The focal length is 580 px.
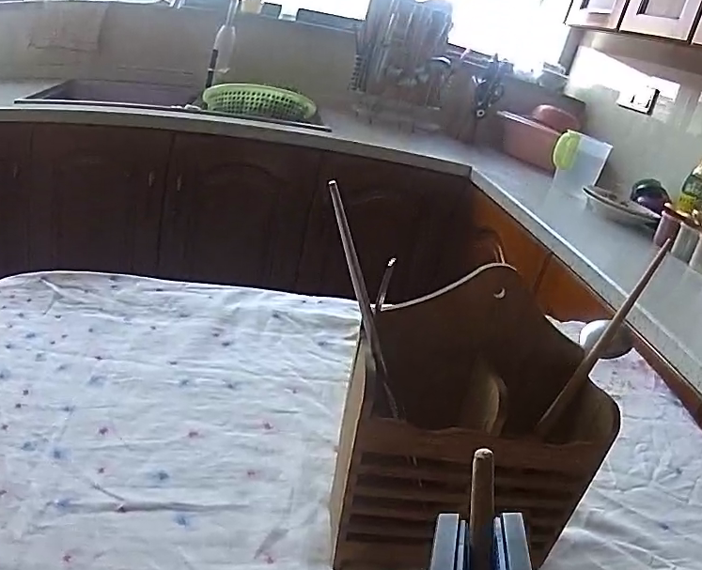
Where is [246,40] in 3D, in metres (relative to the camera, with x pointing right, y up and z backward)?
(-0.351, 0.759, -1.677)

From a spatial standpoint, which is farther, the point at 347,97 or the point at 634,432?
the point at 347,97

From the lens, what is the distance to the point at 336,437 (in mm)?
453

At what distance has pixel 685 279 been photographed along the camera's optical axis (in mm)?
963

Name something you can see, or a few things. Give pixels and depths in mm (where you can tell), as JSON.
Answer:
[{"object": "wooden utensil holder", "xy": [472, 475]}, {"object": "floral tablecloth", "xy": [96, 494], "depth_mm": 347}]

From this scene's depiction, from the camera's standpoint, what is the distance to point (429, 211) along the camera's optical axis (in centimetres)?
145.6

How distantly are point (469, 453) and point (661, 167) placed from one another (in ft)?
5.073

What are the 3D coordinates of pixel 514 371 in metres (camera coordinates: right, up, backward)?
(0.098, -0.051, -0.336)

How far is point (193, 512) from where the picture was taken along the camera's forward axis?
1.159ft

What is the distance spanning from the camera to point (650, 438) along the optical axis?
53.4 cm

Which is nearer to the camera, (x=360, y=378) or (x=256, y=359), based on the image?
(x=360, y=378)

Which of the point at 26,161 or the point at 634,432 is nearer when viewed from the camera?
the point at 634,432

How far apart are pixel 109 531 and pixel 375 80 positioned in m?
1.543

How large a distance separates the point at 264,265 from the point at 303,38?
2.541 feet

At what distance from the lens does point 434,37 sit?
1.634 m

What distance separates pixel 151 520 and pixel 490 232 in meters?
1.071

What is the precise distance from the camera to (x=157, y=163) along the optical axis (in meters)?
1.288

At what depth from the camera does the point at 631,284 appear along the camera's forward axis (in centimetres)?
84.2
